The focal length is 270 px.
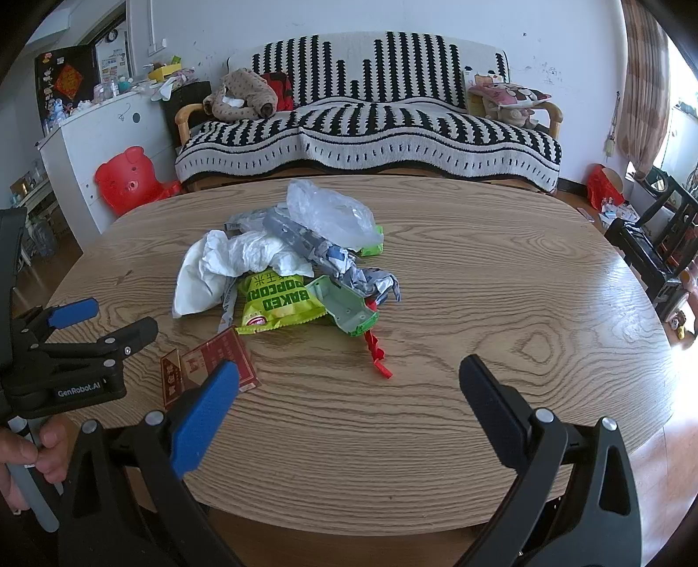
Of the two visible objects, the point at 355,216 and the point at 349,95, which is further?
the point at 349,95

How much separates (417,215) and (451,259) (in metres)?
0.106

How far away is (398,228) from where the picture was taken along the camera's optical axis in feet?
1.197

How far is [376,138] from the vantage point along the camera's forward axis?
2.785ft

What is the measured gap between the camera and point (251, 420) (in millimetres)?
189

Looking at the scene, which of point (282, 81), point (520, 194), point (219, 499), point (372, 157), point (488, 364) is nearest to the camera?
point (219, 499)

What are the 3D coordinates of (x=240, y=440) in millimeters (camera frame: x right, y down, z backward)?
(-87, 125, -176)

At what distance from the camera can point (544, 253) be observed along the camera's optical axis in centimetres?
31.8

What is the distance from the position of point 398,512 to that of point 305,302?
0.612ft

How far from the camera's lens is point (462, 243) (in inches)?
13.29

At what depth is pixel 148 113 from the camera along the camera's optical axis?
40.35 inches

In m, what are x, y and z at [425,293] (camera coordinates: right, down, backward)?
(0.081, 0.011, -0.278)

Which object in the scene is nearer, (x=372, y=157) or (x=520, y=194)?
(x=520, y=194)

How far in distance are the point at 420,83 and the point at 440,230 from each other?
1.230m

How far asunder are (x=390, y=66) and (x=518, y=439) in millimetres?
1563

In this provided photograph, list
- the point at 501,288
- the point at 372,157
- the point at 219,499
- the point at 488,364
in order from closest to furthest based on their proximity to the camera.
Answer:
the point at 219,499 → the point at 488,364 → the point at 501,288 → the point at 372,157

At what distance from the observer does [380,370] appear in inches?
8.44

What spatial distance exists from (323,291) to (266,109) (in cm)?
108.8

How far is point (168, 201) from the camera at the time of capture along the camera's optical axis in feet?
1.728

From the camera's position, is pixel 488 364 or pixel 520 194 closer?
pixel 488 364

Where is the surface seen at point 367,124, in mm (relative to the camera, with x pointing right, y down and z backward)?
(67, -573, -846)

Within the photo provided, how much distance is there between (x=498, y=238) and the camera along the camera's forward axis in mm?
344

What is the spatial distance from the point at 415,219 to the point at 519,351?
0.240 meters
